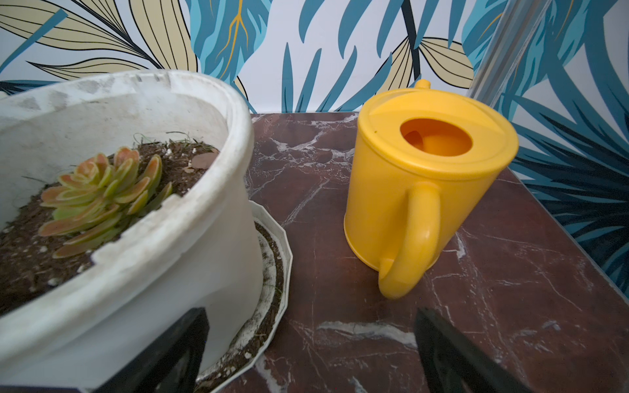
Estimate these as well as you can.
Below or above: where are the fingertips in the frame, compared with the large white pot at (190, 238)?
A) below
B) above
A
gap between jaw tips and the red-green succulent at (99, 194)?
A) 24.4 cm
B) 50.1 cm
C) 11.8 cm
C
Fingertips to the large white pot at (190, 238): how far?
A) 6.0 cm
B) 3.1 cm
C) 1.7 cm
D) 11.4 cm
A
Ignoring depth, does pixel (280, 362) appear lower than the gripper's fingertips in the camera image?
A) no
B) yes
B
